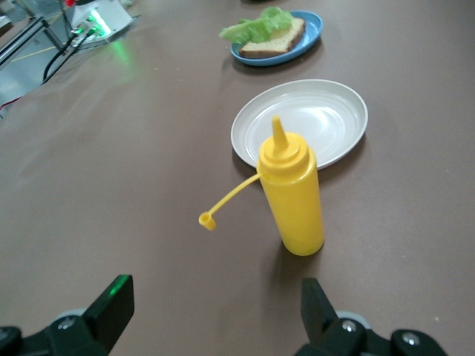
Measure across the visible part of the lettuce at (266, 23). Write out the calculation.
Physical size ≈ 14.9 cm
Opposite edges: (229, 40), (290, 13)
Size in the image = sqrt((290 - 229)^2 + (40 - 13)^2) = 67 px
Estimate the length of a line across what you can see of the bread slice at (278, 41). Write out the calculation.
Physical size ≈ 13.2 cm
Opposite edges: (248, 57), (304, 28)
Size in the image = sqrt((304 - 248)^2 + (57 - 28)^2) = 63 px
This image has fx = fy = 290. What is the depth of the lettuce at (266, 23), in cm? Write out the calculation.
Distance from the camera = focal length * physical size / size in the image = 290 * 14.9 / 67 = 64.5 cm
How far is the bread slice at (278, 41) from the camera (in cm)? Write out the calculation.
Distance from the camera = focal length * physical size / size in the image = 290 * 13.2 / 63 = 60.8 cm
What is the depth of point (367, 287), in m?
0.277
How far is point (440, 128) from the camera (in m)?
0.369
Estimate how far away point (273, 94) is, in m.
0.484
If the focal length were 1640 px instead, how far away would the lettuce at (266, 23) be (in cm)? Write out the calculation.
Distance from the camera = focal length * physical size / size in the image = 1640 * 14.9 / 67 = 364.7 cm
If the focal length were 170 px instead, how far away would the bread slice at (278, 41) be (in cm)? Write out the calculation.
Distance from the camera = focal length * physical size / size in the image = 170 * 13.2 / 63 = 35.6 cm
